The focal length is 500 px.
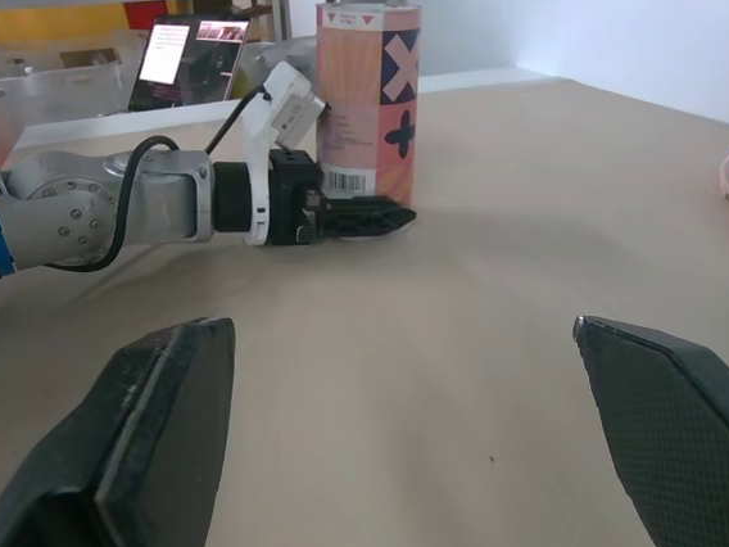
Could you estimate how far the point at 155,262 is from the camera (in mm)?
341

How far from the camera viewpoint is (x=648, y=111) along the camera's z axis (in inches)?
23.99

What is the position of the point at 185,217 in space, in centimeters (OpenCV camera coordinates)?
(-11.4, -3.5, 32.1)

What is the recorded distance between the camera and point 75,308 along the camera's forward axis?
0.298m

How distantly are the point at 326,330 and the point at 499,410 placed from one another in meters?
0.100

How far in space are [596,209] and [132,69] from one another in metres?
1.146

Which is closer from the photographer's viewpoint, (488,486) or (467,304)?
(488,486)

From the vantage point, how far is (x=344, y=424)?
0.704 ft

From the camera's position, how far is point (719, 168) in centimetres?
43.9

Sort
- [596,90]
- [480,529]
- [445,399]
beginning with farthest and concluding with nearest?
[596,90], [445,399], [480,529]

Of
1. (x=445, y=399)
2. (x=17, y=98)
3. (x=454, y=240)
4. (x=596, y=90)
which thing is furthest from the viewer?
(x=17, y=98)

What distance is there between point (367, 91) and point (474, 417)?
20.2 cm

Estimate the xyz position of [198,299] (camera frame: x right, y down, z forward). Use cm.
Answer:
(-9.9, 1.6, 30.1)

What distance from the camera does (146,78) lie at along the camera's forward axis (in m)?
0.972

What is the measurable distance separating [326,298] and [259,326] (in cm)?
4.3

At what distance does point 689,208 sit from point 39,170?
0.431 m

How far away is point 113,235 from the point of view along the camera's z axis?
29.3 cm

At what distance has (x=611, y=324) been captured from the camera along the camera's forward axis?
9.2 centimetres

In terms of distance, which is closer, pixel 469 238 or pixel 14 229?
pixel 14 229

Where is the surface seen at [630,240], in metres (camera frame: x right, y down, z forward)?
(0.177, -0.022, 0.339)

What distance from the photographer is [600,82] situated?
2.331 ft

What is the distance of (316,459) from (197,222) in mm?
186

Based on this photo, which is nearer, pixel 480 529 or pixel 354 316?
pixel 480 529
